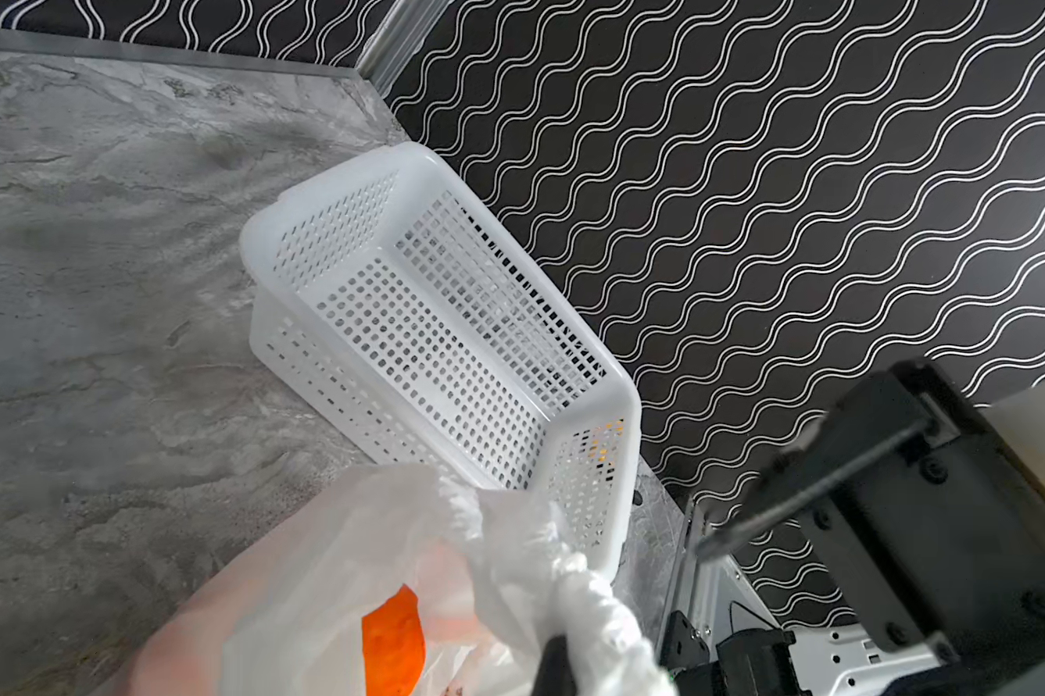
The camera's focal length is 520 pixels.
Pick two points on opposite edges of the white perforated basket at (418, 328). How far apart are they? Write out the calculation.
Physical size ≈ 35.1 cm
Edge pixels: (287, 189), (619, 550)
Size in the image = sqrt((619 - 287)^2 + (550 - 189)^2) = 490 px
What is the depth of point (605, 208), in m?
0.69
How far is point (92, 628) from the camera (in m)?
0.26
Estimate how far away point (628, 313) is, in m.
0.72
